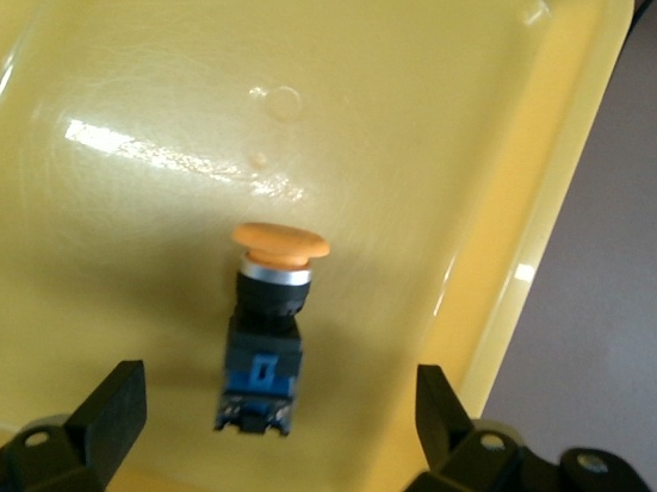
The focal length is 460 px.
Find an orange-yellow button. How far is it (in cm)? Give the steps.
Location: (277, 247)
Edges: (235, 240), (327, 254)
Apparent size = sqrt((327 - 235)**2 + (254 - 240)**2) = 93 px
Physical size ~ 3.7 cm
Distance = focal length * physical size / apparent size = 460 * 3.7 / 93 = 18.3 cm
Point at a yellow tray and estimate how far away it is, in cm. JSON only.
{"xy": [382, 86], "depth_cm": 22.2}
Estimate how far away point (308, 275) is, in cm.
18.0
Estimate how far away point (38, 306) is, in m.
0.187
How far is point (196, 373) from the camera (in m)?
0.202
